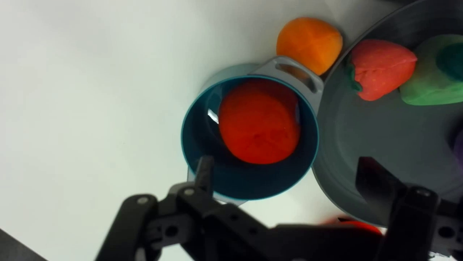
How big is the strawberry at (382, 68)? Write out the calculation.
True size ≈ 5.0 cm
Edge pixels: (367, 39), (394, 89)
Size in pixels = √((394 − 367)² + (89 − 39)²) = 57 px
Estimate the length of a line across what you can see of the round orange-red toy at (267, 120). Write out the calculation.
True size ≈ 6.9 cm
Edge pixels: (219, 123), (297, 119)
Size in pixels = √((297 − 219)² + (123 − 119)²) = 78 px
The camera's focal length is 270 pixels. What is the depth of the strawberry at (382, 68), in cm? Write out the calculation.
Depth = focal length × true size ÷ size in pixels = 270 × 5.0 ÷ 57 = 23.7 cm
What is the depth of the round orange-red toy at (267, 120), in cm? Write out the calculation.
Depth = focal length × true size ÷ size in pixels = 270 × 6.9 ÷ 78 = 23.9 cm
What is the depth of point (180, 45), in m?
0.267
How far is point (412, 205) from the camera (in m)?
0.099
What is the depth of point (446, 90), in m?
0.210
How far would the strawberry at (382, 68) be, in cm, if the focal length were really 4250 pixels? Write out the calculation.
Depth = focal length × true size ÷ size in pixels = 4250 × 5.0 ÷ 57 = 372.8 cm
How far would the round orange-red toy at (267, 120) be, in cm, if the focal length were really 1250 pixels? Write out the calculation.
Depth = focal length × true size ÷ size in pixels = 1250 × 6.9 ÷ 78 = 110.6 cm
